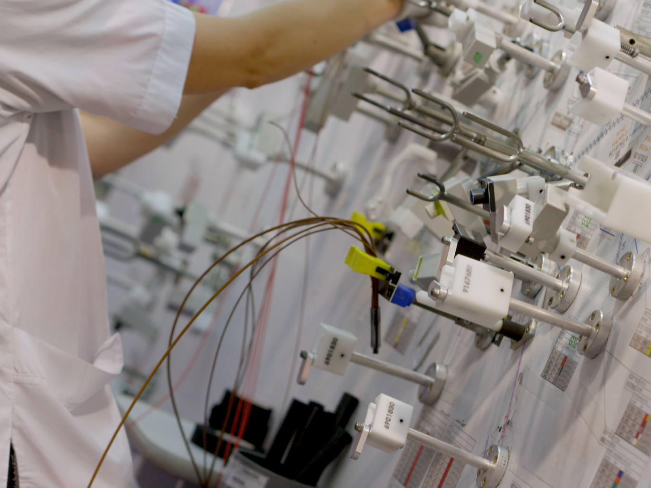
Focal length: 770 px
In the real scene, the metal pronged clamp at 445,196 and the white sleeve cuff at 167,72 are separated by 33.5 cm, point to point.
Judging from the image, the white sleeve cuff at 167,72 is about 14.4 cm long.
